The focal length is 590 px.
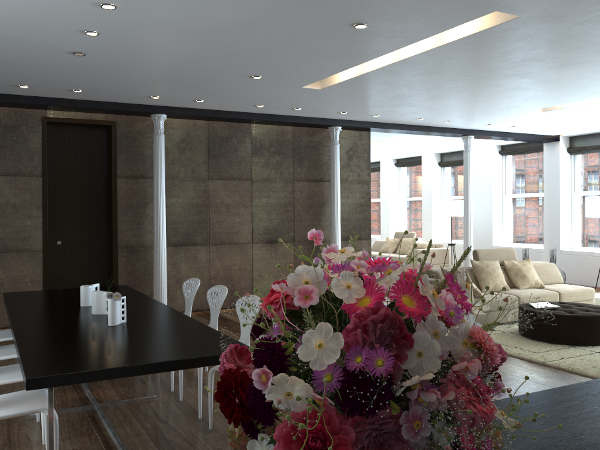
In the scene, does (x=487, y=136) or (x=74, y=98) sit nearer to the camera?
(x=74, y=98)

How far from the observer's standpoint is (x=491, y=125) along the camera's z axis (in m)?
10.5

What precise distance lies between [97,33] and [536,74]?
15.1 ft

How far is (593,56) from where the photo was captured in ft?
19.0

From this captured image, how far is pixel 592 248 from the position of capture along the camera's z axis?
11.9 m

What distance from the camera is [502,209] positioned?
545 inches

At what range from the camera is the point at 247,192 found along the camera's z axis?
9.25 metres

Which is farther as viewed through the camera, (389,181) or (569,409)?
(389,181)

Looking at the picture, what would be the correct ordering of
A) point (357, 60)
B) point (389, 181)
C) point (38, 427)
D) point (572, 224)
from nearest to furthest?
point (38, 427)
point (357, 60)
point (572, 224)
point (389, 181)

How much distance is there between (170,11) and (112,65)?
1813 millimetres

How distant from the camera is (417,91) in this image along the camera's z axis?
24.1 ft

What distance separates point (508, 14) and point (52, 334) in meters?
4.10

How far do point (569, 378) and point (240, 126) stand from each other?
5861 millimetres

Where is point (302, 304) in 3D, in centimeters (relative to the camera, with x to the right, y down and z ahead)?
(0, 13, 93)

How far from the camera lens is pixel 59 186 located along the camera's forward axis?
814cm

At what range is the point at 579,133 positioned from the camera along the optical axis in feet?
38.5

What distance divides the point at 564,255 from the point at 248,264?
677 centimetres

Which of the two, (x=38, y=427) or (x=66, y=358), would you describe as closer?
(x=66, y=358)

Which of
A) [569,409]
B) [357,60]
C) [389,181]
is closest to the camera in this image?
[569,409]

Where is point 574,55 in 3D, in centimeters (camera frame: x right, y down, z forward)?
(265, -164, 572)

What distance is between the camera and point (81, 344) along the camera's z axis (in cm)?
350

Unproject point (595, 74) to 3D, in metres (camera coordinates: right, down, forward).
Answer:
(3.25, -1.66, 6.53)

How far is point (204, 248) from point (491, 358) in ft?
26.7
